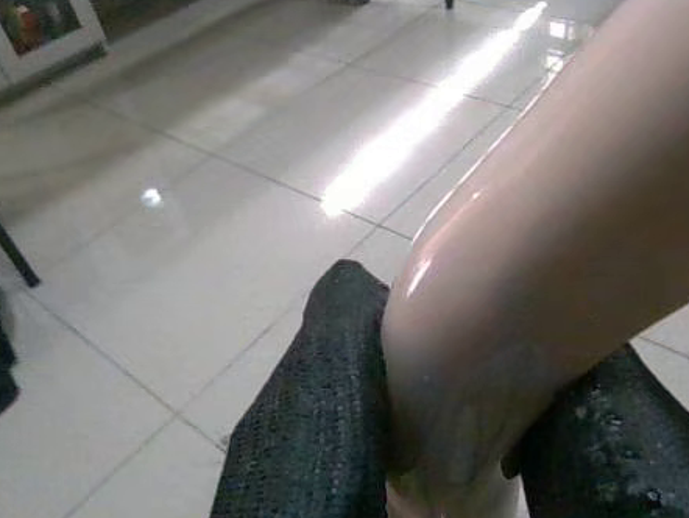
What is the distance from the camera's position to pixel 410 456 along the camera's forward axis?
75mm

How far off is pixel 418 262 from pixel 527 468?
0.087ft

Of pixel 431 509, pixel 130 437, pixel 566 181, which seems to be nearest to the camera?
pixel 566 181

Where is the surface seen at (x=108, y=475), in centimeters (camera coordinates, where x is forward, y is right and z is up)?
(98.1, -35.0, -32.1)

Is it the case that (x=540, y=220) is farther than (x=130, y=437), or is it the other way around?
(x=130, y=437)

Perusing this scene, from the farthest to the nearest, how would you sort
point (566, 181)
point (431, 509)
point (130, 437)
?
point (130, 437)
point (431, 509)
point (566, 181)

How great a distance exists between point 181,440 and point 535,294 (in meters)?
1.01

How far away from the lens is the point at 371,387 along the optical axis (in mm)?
64

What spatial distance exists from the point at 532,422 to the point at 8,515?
1.09 meters

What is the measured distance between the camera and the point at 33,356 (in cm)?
117.4

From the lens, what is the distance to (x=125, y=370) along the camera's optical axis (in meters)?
1.11

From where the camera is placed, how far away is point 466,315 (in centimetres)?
6.4

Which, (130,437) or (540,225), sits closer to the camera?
(540,225)

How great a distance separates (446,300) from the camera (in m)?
0.07

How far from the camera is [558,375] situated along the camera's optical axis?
0.211 ft

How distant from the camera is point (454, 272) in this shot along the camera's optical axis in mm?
64

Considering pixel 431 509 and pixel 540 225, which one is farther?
pixel 431 509

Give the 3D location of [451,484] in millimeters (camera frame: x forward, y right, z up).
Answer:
(78, 13, -28)

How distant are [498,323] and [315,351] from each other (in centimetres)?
1.9

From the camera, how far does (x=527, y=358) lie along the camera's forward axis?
0.06 meters

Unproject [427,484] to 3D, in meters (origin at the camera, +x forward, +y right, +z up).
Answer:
(0.079, 0.010, -0.028)

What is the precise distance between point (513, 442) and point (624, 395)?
15 millimetres
